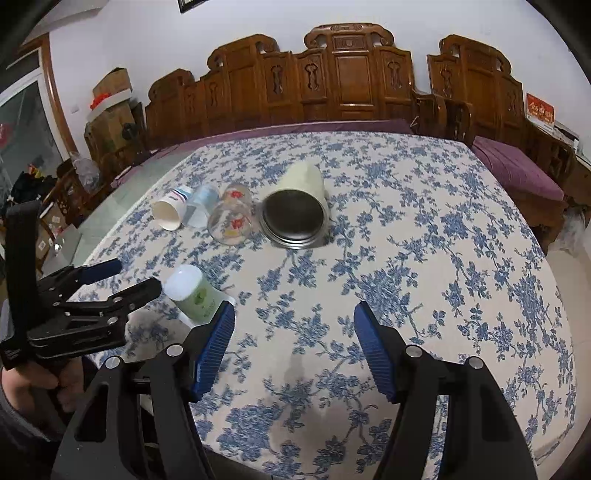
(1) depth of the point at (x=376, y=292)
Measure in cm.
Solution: 24.1 cm
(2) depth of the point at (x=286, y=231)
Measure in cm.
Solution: 31.9 cm
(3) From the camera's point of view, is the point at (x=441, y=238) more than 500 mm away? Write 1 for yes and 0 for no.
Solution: 0
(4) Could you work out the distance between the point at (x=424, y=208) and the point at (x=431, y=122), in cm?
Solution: 59.3 cm
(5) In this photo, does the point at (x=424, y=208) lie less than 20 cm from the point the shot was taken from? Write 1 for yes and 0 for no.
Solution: 0
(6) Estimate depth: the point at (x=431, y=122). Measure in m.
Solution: 0.641 m
